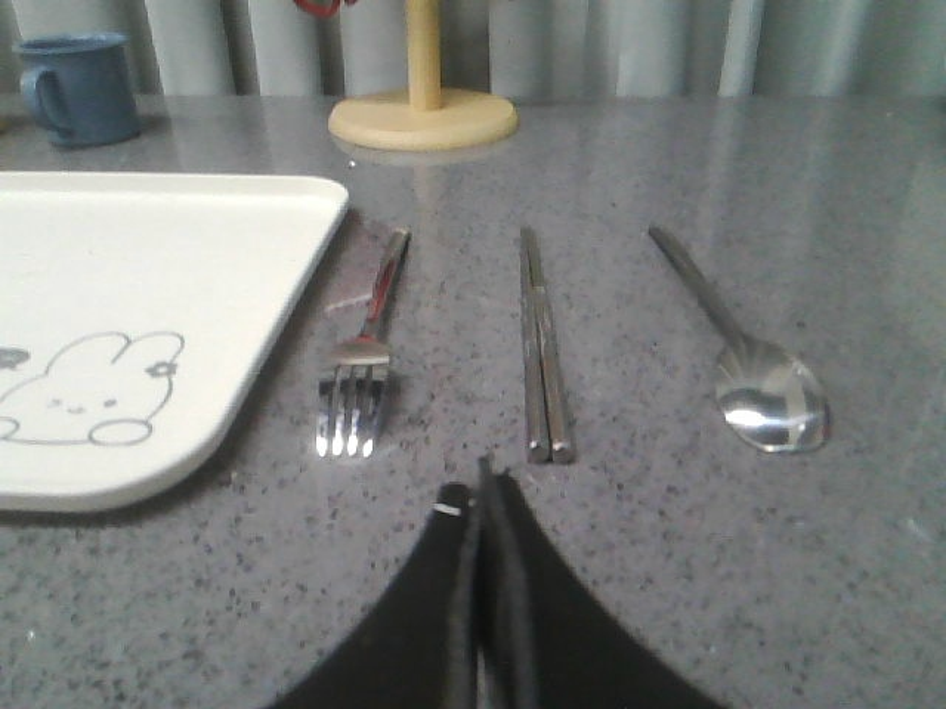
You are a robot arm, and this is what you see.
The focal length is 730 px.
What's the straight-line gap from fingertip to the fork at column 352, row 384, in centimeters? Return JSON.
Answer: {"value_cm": 14.5}
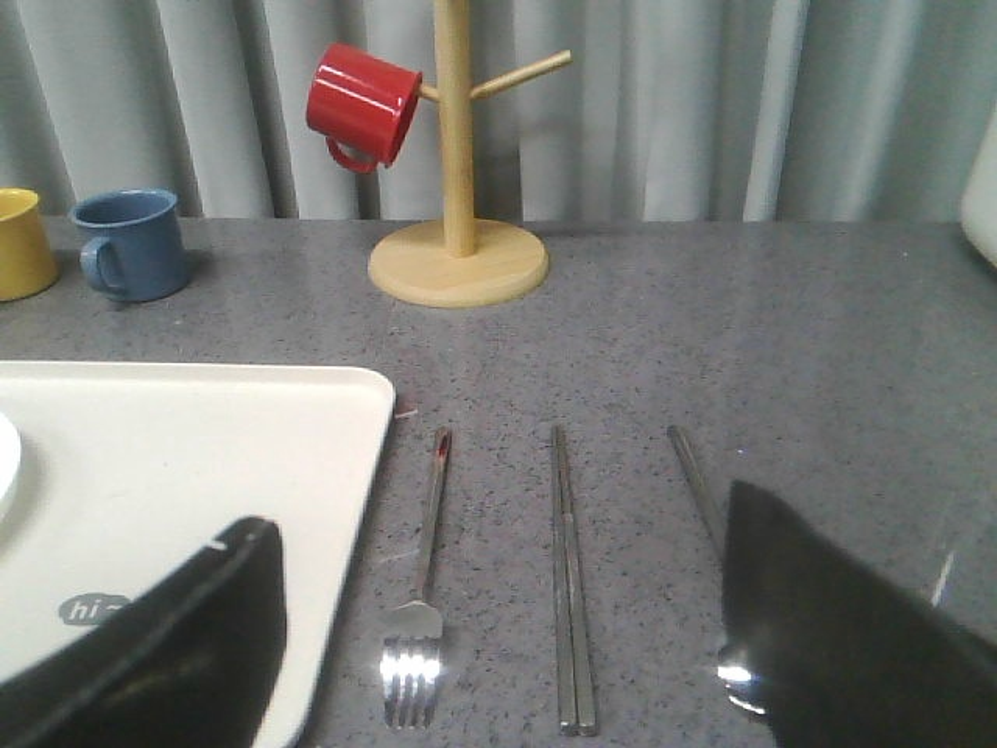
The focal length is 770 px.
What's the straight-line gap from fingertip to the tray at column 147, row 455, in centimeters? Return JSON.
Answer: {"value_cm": 37.7}
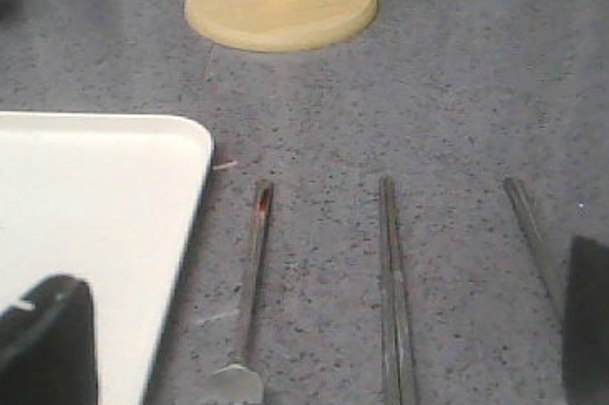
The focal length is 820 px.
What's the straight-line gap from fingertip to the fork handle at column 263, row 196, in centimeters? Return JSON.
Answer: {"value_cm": 32.8}
